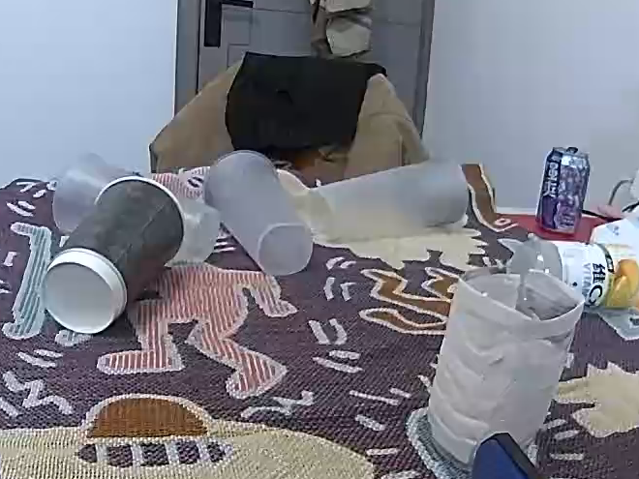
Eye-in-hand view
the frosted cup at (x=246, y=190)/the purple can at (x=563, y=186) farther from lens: The purple can.
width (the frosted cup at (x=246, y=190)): 3 inches.
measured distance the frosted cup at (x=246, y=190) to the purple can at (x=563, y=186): 18 inches.
